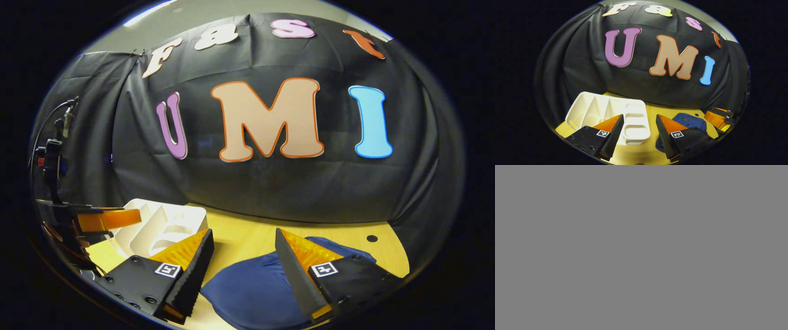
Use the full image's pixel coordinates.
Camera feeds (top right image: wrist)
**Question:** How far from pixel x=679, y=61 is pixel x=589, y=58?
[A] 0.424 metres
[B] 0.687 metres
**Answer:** B

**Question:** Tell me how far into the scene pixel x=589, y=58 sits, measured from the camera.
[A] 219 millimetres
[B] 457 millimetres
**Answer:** B

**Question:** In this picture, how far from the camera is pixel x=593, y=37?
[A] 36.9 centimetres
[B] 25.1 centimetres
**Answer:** A

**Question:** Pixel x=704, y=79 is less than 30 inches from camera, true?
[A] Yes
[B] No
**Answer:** A

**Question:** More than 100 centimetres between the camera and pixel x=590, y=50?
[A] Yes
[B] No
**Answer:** B

